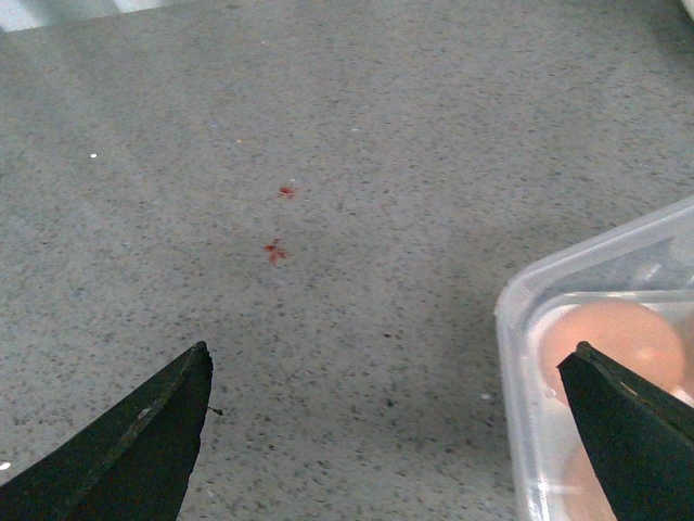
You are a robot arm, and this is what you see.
Work out how far the gripper fingertips are from the egg at (625, 330).
~3.5 in
